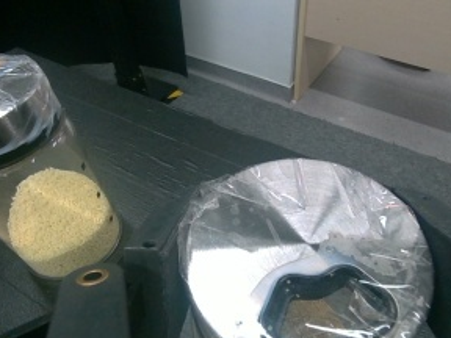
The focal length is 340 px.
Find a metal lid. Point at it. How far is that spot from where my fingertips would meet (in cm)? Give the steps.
Where the fingertips would meet: pixel (292, 208), depth ≈ 11.2 cm
Metal lid: pixel (306, 260), depth ≈ 8.2 cm
Ahead = object depth - fingertip depth = 8.2 - 11.2 = -3.0 cm
Right of the fingertips ≈ 0.1 cm
Down from the fingertips ≈ 1.1 cm
Straight-line distance = sqrt(ahead^2 + right^2 + down^2) = sqrt((-3.0)^2 + 0.1^2 + 1.1^2) = 3.2 cm
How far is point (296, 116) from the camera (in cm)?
163.7
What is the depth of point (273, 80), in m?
1.678
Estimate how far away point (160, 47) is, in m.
1.526
